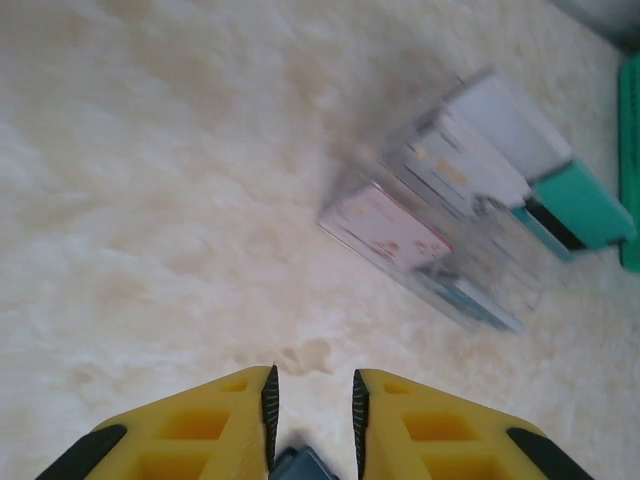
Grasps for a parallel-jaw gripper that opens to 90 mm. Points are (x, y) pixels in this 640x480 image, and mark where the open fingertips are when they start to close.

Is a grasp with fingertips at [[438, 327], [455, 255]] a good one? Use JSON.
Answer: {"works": true}

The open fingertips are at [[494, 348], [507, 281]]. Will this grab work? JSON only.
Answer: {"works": false, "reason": "slips"}

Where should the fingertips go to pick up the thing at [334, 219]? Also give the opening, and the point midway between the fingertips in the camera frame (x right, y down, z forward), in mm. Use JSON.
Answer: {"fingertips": [[402, 283], [439, 229]], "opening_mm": 60, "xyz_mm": [87, 10, 319]}

